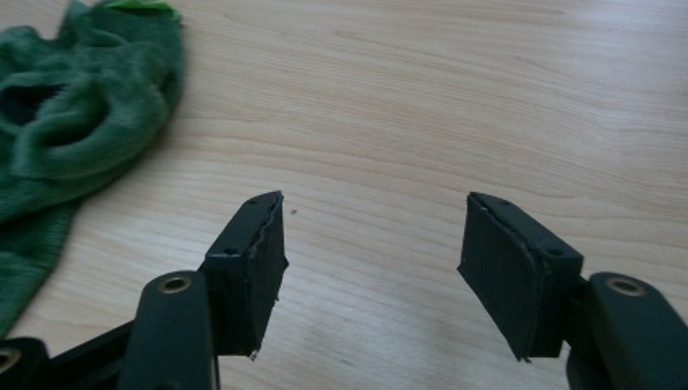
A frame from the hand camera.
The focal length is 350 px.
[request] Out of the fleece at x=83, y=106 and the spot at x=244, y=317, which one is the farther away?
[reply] The fleece at x=83, y=106
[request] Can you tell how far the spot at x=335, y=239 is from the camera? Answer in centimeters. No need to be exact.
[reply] ~15 cm
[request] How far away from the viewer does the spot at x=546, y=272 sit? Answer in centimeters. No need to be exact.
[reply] ~7 cm
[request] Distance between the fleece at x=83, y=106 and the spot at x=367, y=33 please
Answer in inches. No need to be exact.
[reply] ~7 in
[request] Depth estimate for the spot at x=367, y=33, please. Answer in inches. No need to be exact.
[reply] ~9 in
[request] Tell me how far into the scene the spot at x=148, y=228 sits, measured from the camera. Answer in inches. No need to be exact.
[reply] ~6 in
